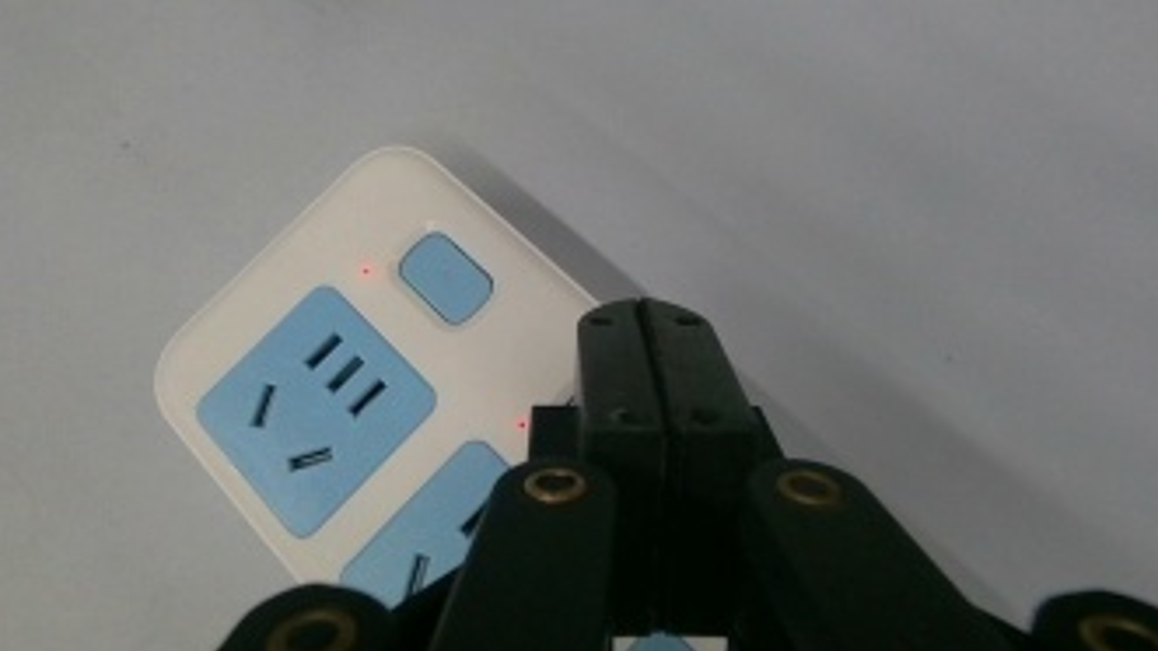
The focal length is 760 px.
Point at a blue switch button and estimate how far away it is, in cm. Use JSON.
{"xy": [442, 274], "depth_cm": 14.0}
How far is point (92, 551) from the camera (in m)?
0.163
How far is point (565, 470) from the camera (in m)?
0.072
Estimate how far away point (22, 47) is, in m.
0.209
